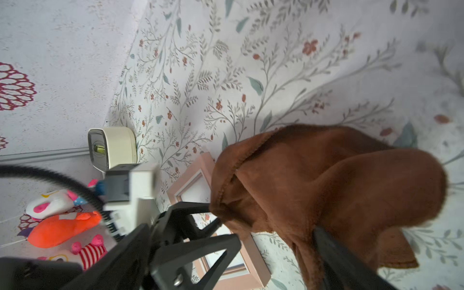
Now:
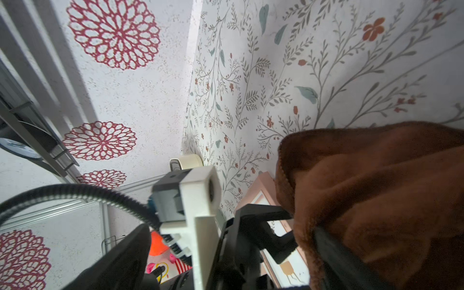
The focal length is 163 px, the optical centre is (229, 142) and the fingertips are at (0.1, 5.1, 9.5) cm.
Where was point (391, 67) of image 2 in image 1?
[315, 79]
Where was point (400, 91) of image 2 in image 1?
[317, 98]
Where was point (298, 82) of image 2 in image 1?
[250, 73]
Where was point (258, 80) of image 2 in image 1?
[214, 62]
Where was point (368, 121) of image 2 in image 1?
[295, 117]
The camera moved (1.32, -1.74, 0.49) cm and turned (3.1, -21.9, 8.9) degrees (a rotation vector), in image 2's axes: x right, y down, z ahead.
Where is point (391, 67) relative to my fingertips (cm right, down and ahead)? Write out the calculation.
Match in image 1: (315, 79)
Lens distortion: small
Without the rotation = (315, 79) rotated by (-3.1, 21.9, -8.9) degrees = (401, 48)
Parallax in y = 48 - 67 = -19 px
Pixels from centre = 48 - 142 = -94 px
Depth = (focal length * move down - pixels from centre * move ahead) / parallax = (163 * (-1.74) - (-94) * 0.49) / (-19) = (-283.62 - (-46.06)) / (-19) = -237.56 / (-19) = 12.5 cm
Right of the camera: about 12.5 cm
Down from the camera: about -5.4 cm
From the fingertips = (right, down, depth) - fingertips = (12.5, -5.4, 12.5) - (0.1, 5.1, 9.5) = (12.4, -10.5, 3.0) cm
Between the fingers? no
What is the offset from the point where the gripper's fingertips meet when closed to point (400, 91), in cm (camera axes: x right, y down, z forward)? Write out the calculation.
Match in image 1: (317, 98)
Lens distortion: small
Without the rotation = (317, 98) rotated by (-3.1, 21.9, -8.9) degrees = (410, 70)
Parallax in y = 70 - 91 = -21 px
Pixels from centre = 70 - 142 = -72 px
Depth = (focal length * move down - pixels from centre * move ahead) / parallax = (163 * (-1.74) - (-72) * 0.49) / (-21) = (-283.62 - (-35.28)) / (-21) = -248.34 / (-21) = 11.8 cm
Right of the camera: about 12.5 cm
Down from the camera: about -3.4 cm
From the fingertips = (right, down, depth) - fingertips = (12.5, -3.4, 11.8) - (0.1, 5.1, 9.5) = (12.4, -8.5, 2.3) cm
Between the fingers? no
